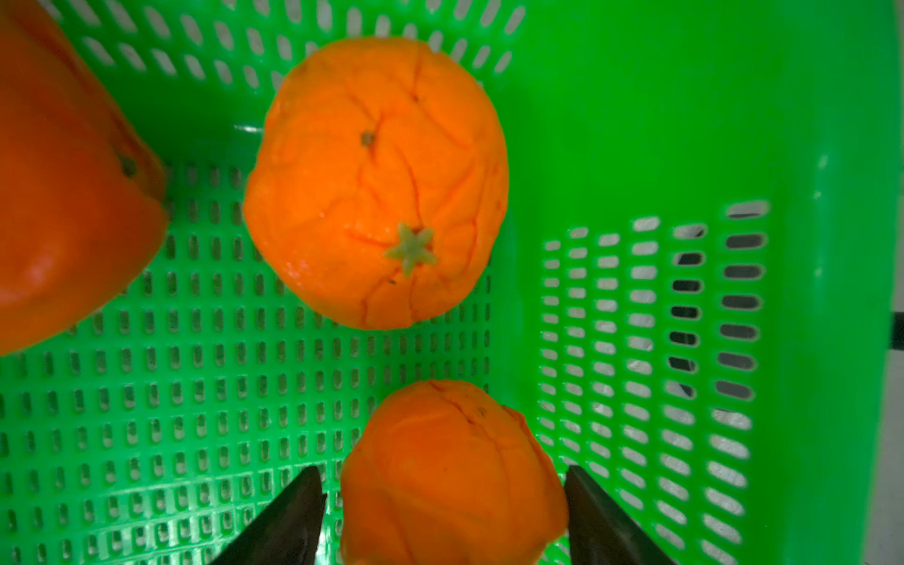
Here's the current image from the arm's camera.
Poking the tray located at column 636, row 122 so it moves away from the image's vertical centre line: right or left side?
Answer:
left
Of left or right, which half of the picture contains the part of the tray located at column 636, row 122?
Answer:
right
